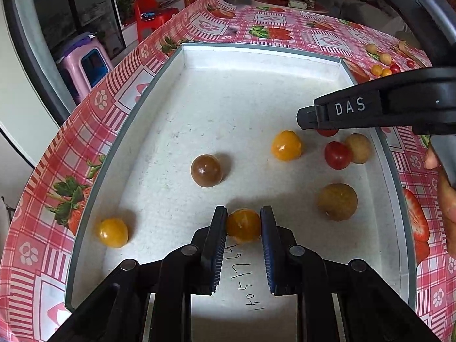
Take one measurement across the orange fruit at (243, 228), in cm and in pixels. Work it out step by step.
Physical size ~ 2.0 cm
Edges: (243, 208), (243, 242)
Size in the image = 242 - 208 = 34 px
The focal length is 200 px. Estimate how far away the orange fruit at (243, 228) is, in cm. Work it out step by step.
Distance from the camera = focal length * physical size / size in the image = 200 * 2.0 / 34 = 11.8 cm
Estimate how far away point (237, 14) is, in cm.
42.1
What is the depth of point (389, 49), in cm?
37.2
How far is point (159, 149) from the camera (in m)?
0.162
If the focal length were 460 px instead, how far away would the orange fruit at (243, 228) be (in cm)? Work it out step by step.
Distance from the camera = focal length * physical size / size in the image = 460 * 2.0 / 34 = 27.1 cm
